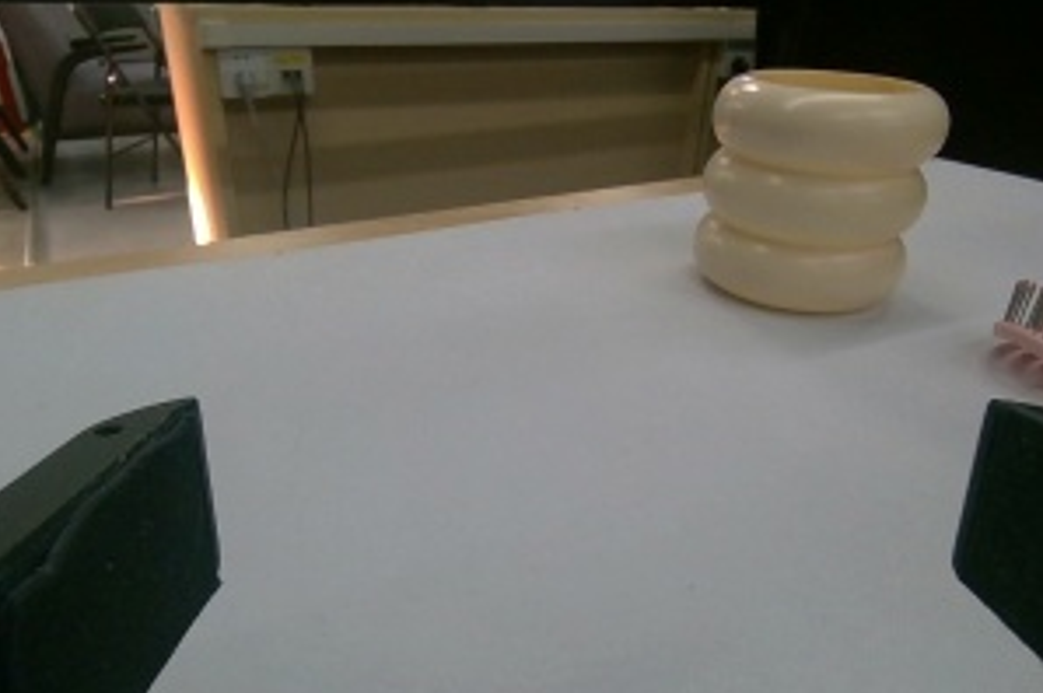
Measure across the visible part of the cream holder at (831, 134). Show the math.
True size ≈ 9.9 cm
Opposite edges: (705, 171), (922, 207)
Size in pixels = √((922 - 705)² + (207 - 171)²) = 220 px
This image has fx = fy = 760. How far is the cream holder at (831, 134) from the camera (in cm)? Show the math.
Depth = focal length · true size / size in pixels = 760 · 9.9 / 220 = 34.2 cm
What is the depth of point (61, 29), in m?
3.169
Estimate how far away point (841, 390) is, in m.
0.301
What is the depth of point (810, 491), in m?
0.242
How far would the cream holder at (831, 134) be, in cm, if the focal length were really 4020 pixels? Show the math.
Depth = focal length · true size / size in pixels = 4020 · 9.9 / 220 = 180.9 cm
